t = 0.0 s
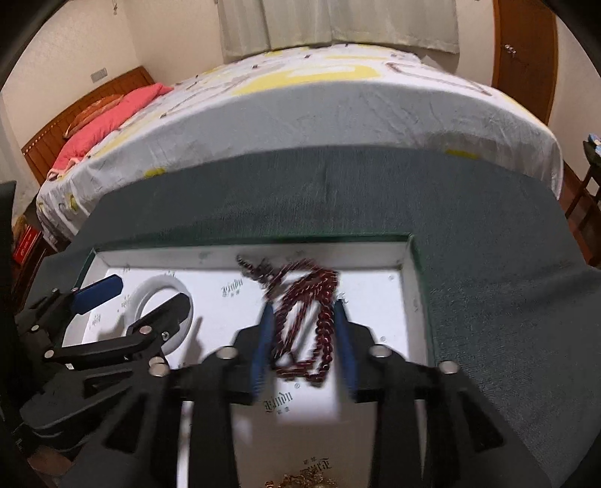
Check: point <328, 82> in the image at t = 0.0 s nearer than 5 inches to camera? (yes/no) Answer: no
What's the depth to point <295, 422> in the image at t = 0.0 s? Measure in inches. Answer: 4.2 inches
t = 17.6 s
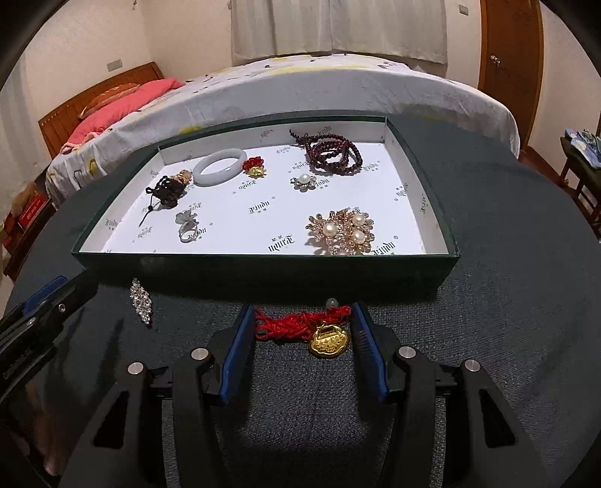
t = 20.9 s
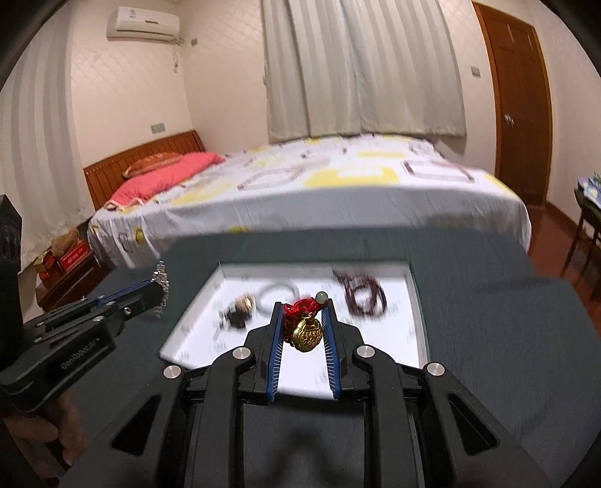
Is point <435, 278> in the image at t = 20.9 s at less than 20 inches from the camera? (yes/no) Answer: yes
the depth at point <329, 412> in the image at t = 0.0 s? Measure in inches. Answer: 4.3 inches
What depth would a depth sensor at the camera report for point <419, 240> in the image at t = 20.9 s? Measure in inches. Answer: 17.6 inches
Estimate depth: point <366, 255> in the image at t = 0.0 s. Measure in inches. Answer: 5.8 inches
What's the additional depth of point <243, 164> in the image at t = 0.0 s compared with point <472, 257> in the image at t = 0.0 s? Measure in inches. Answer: 6.1 inches
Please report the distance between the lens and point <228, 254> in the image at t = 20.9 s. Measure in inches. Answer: 20.5 inches
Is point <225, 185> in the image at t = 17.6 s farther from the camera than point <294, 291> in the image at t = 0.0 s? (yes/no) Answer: yes
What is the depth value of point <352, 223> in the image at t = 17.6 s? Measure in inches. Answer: 6.3 inches
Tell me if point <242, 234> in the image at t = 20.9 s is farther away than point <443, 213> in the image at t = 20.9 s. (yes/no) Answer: yes
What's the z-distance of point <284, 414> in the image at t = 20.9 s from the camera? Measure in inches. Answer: 7.7 inches
